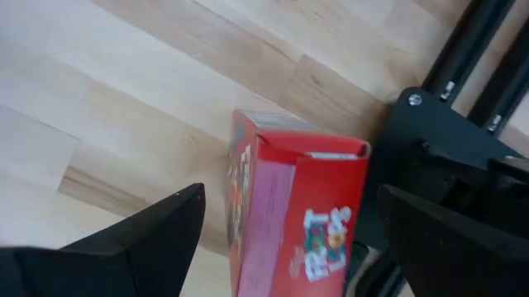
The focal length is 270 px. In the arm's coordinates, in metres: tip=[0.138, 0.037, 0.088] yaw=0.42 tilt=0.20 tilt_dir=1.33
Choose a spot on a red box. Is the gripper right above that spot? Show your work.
Red box: pixel (298, 205)
Going straight down, the gripper lands at: (292, 194)
Offset right in the picture ~ -0.002 m
Offset up in the picture ~ 0.004 m
Picture right, in the arm's axes = (cos(yaw), sin(yaw)) = (cos(0.42), sin(0.42)) = (0.913, 0.408)
Picture up, in the arm's axes = (-sin(yaw), cos(yaw)) = (-0.408, 0.913)
Move = offset right * picture right + offset up * picture up = -0.002 * (0.913, 0.408) + 0.004 * (-0.408, 0.913) = (-0.003, 0.003) m
Goal = tip + move = (0.138, 0.037) + (-0.003, 0.003) = (0.135, 0.040) m
Length of the move = sqrt((-0.003)**2 + 0.003**2) = 0.004 m
Lined up (within 0.02 m)? 0.004 < 0.02, so yes
